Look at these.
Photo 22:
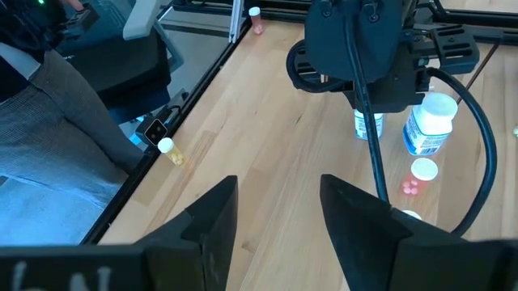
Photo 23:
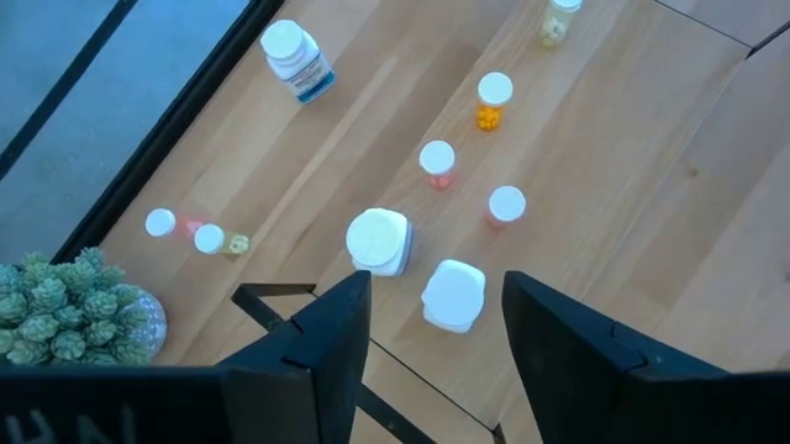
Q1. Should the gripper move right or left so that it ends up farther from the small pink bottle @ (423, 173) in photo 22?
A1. left

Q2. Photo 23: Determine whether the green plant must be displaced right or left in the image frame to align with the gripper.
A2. right

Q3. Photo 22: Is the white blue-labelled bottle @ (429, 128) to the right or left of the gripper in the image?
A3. right

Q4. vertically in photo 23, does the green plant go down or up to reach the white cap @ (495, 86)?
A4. up

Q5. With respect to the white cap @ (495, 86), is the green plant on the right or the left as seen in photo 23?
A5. left

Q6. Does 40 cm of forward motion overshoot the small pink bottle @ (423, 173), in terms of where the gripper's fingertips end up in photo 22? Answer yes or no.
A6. yes

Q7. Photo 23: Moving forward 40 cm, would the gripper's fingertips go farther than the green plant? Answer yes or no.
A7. yes

